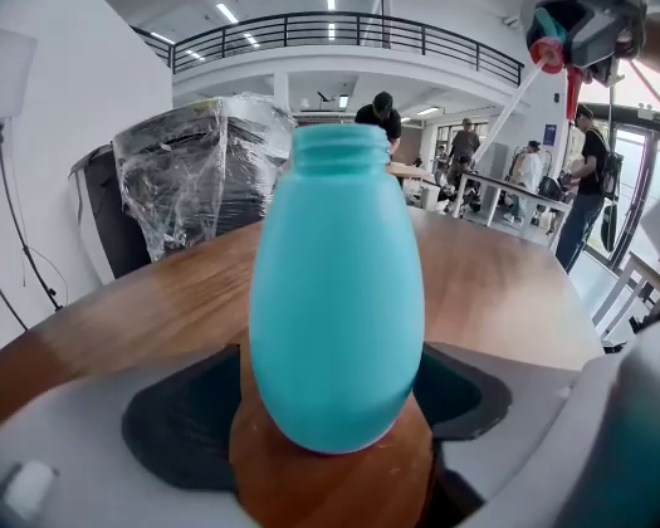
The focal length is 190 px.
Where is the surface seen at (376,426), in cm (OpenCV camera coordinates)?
(2.3, 8.1, 7.8)

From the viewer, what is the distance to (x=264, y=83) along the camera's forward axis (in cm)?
262.6

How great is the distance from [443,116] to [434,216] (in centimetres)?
556.0

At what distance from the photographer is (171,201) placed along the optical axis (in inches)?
14.76

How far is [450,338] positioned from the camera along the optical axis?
0.150 meters

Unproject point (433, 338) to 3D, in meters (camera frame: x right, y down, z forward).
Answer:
(0.092, 0.068, 0.153)

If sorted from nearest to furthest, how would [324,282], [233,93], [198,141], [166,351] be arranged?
[324,282], [166,351], [198,141], [233,93]

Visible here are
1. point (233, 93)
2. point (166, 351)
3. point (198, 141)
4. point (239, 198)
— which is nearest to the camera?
point (166, 351)

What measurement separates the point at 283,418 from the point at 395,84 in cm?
456.8

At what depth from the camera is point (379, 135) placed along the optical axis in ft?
0.216

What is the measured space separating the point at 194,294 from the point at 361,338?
0.658 feet

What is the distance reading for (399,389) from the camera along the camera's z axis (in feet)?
0.251

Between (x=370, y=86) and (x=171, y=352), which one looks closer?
(x=171, y=352)

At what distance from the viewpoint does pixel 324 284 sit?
0.063 meters

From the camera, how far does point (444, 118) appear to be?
367.9 centimetres

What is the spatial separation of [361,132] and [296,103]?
4.524 m

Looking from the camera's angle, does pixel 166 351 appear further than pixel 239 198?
No

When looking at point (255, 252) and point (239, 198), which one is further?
point (239, 198)

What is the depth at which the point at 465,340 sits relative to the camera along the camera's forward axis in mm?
146

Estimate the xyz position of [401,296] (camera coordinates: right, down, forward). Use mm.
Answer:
(27, 12, 70)

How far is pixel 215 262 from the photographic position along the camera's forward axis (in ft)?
0.787

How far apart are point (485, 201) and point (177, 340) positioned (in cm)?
395.7
